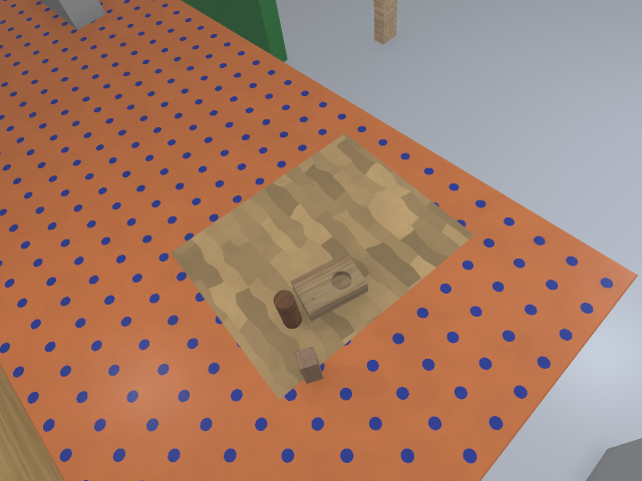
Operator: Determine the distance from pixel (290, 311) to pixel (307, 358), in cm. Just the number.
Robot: 7.0
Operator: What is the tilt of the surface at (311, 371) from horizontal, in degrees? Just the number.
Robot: 89
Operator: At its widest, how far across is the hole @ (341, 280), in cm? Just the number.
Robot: 2.9
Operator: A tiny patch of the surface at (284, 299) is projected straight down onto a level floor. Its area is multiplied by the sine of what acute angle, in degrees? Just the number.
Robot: 90
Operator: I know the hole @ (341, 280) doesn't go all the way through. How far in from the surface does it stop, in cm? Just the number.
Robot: 1.2
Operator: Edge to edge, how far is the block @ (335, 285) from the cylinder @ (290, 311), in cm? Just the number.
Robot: 0.8
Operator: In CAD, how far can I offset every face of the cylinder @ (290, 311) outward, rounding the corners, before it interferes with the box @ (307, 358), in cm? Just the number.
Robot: 5.6
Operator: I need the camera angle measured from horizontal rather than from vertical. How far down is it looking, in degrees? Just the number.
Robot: 58
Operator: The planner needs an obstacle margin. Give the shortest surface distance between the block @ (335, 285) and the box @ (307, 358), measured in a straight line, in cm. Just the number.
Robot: 5.9
